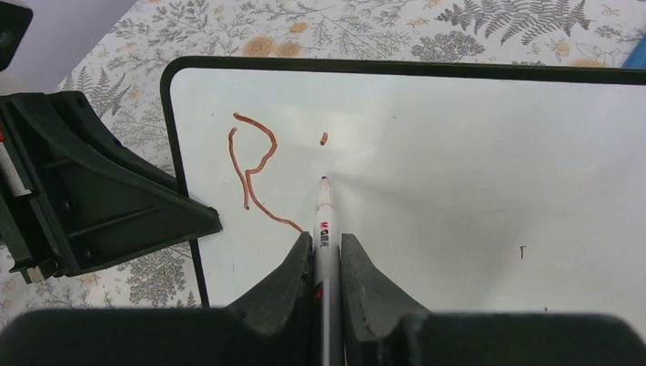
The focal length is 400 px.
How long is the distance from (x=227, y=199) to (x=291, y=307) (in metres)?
0.160

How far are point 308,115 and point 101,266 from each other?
152 mm

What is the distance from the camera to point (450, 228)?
19.7 cm

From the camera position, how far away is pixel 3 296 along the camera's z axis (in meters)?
0.384

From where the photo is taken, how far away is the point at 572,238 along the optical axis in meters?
0.184

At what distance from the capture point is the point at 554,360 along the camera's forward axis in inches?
1.21

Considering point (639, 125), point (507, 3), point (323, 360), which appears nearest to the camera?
point (323, 360)

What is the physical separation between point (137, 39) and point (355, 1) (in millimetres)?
299

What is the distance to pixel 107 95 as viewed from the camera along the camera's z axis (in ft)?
1.640

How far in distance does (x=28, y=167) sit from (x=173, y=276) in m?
0.179

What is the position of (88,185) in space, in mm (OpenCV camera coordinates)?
(-131, 1, 222)

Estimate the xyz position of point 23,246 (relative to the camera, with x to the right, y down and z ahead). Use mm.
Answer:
(-157, 33, 207)

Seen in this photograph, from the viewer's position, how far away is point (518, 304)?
0.650 feet

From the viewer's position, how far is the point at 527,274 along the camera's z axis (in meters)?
0.194

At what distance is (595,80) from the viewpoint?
0.152m

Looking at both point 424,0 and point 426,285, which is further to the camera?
point 424,0

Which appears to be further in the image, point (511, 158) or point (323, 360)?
point (511, 158)

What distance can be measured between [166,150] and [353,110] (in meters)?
0.309

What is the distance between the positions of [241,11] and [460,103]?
0.438 meters

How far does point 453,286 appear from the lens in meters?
0.205

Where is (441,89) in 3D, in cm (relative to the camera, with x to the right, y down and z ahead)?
(5.2, -4.1, 17.3)

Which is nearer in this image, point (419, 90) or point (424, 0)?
point (419, 90)

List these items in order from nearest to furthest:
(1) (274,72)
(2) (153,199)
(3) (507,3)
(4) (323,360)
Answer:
(4) (323,360) → (1) (274,72) → (2) (153,199) → (3) (507,3)
